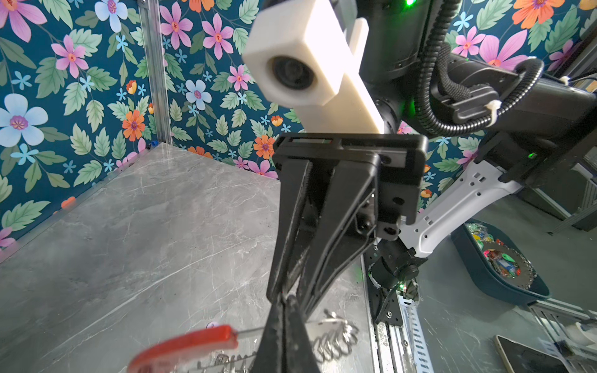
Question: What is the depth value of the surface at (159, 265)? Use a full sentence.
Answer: Relative to the camera, the surface at (159, 265) sits at a depth of 17.1 inches.

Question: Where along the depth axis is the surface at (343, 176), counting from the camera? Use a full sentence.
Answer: The picture puts the surface at (343, 176) at a depth of 4.6 inches.

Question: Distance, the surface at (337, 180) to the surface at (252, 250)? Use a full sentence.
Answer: The distance separating the surface at (337, 180) and the surface at (252, 250) is roughly 17.2 inches.

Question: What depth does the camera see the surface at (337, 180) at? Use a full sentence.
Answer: From the viewpoint of this photo, the surface at (337, 180) is 4.6 inches away.

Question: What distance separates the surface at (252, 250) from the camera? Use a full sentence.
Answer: The camera is separated from the surface at (252, 250) by 20.2 inches.

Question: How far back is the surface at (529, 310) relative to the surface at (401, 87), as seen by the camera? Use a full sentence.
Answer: Compared with the surface at (401, 87), the surface at (529, 310) is farther from the lens by 16.5 inches.

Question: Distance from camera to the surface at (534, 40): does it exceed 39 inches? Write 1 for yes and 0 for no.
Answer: 0

